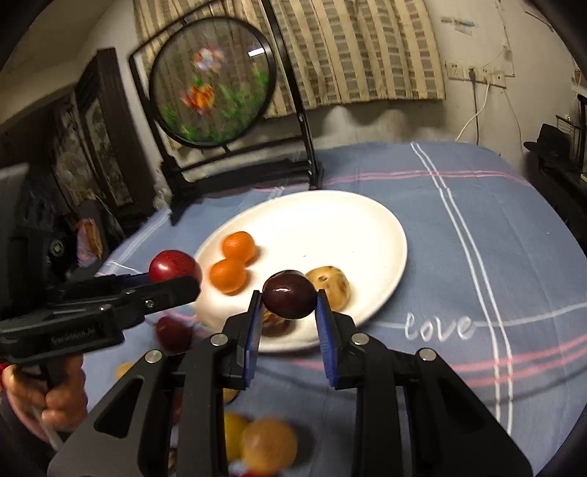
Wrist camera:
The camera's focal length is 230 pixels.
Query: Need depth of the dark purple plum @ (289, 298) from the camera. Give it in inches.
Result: About 4.4 in from the camera.
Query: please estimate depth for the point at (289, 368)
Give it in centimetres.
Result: The depth is 17.1 cm.
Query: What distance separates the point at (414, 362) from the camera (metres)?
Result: Maybe 0.065 m.
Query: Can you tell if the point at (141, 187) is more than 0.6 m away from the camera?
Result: Yes
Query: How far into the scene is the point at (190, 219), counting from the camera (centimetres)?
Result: Its depth is about 46.3 cm.
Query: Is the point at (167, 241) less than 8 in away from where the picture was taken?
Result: No
